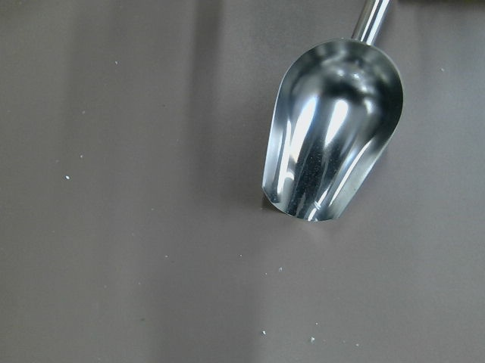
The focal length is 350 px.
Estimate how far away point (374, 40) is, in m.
0.308
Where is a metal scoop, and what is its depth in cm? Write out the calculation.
Location: (339, 100)
Edge pixels: (279, 91), (396, 123)
Size in pixels = √((396 − 279)² + (123 − 91)²) = 121 px
Physical size ≈ 9.9 cm
Depth = focal length × physical size / size in pixels = 350 × 9.9 / 121 = 28.6 cm
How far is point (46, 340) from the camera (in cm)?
31.3
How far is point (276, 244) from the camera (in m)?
0.305
